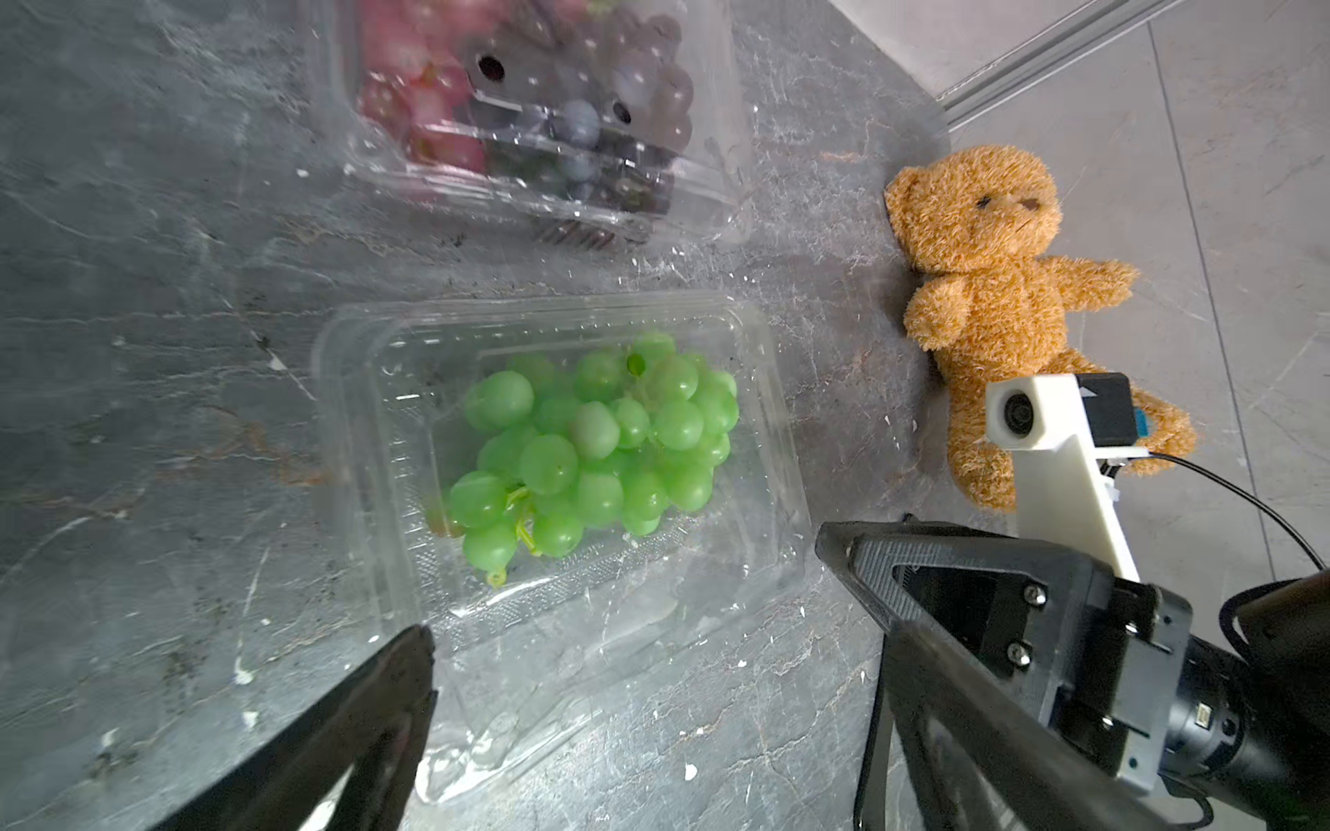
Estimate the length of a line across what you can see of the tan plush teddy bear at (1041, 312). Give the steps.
Actual span ≈ 19.5 cm
Edge pixels: (926, 349), (1130, 284)
Apparent span = √((1130 − 926)² + (349 − 284)²) = 214 px
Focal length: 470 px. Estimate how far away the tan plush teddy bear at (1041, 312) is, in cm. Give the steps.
Depth = focal length × actual span / apparent span = 470 × 19.5 / 214 = 42.8 cm
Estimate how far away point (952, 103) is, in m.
0.601
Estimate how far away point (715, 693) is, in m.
0.250
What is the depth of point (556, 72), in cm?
17.7
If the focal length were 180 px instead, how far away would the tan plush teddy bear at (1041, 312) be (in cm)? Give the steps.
Depth = focal length × actual span / apparent span = 180 × 19.5 / 214 = 16.4 cm
